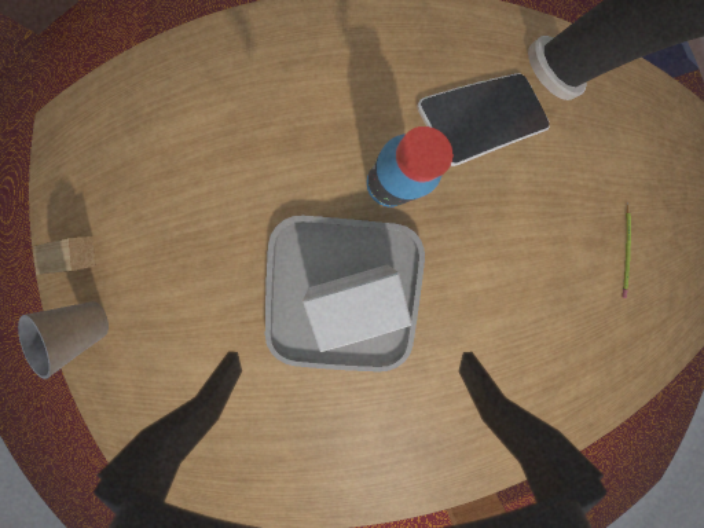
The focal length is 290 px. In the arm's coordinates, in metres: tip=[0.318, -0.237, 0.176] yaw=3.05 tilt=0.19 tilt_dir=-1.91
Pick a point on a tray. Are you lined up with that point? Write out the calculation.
Tray: at (330, 259)
Spot straight below the gripper: (343, 296)
Offset right in the picture ~ -0.010 m
Offset up in the picture ~ 0.022 m
Picture right, in the arm's axes = (cos(yaw), sin(yaw)) = (cos(3.05), sin(3.05)) = (-0.996, 0.091)
Picture up, in the arm's axes = (-sin(yaw), cos(yaw)) = (-0.091, -0.996)
Move = offset right * picture right + offset up * picture up = -0.010 * (-0.996, 0.091) + 0.022 * (-0.091, -0.996) = (0.008, -0.023) m
Target = tip + move = (0.318, -0.237) + (0.008, -0.023) = (0.326, -0.260) m
Length of the move = sqrt(0.008**2 + (-0.023)**2) = 0.024 m
Lined up (within 0.02 m)? 0.024 >= 0.02, so no
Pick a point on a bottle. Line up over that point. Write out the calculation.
Bottle: at (415, 161)
Spot straight below the gripper: (343, 296)
Offset right in the picture ~ 0.037 m
Offset up in the picture ~ 0.085 m
Picture right, in the arm's axes = (cos(yaw), sin(yaw)) = (cos(3.05), sin(3.05)) = (-0.996, 0.091)
Picture up, in the arm's axes = (-sin(yaw), cos(yaw)) = (-0.091, -0.996)
Move = offset right * picture right + offset up * picture up = 0.037 * (-0.996, 0.091) + 0.085 * (-0.091, -0.996) = (-0.045, -0.081) m
Target = tip + move = (0.318, -0.237) + (-0.045, -0.081) = (0.273, -0.318) m
Length of the move = sqrt((-0.045)**2 + (-0.081)**2) = 0.093 m
Lined up before the move (within 0.02 m)? 0.093 >= 0.02, so no
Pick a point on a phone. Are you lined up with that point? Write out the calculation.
Phone: at (484, 116)
Spot straight below the gripper: (343, 296)
Offset right in the picture ~ 0.143 m
Offset up in the picture ~ 0.168 m
Picture right, in the arm's axes = (cos(yaw), sin(yaw)) = (cos(3.05), sin(3.05)) = (-0.996, 0.091)
Picture up, in the arm's axes = (-sin(yaw), cos(yaw)) = (-0.091, -0.996)
Move = offset right * picture right + offset up * picture up = 0.143 * (-0.996, 0.091) + 0.168 * (-0.091, -0.996) = (-0.158, -0.154) m
Target = tip + move = (0.318, -0.237) + (-0.158, -0.154) = (0.160, -0.391) m
Length of the move = sqrt((-0.158)**2 + (-0.154)**2) = 0.221 m
Lined up (within 0.02 m)? 0.221 >= 0.02, so no
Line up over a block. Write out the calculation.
Block: at (356, 307)
Spot straight below the gripper: (343, 296)
Offset right in the picture ~ 0.010 m
Offset up in the picture ~ -0.009 m
Picture right, in the arm's axes = (cos(yaw), sin(yaw)) = (cos(3.05), sin(3.05)) = (-0.996, 0.091)
Picture up, in the arm's axes = (-sin(yaw), cos(yaw)) = (-0.091, -0.996)
Move = offset right * picture right + offset up * picture up = 0.010 * (-0.996, 0.091) + (-0.009) * (-0.091, -0.996) = (-0.009, 0.010) m
Target = tip + move = (0.318, -0.237) + (-0.009, 0.010) = (0.309, -0.227) m
Length of the move = sqrt((-0.009)**2 + 0.010**2) = 0.013 m
Lined up before the move (within 0.02 m)? 0.013 < 0.02, so yes
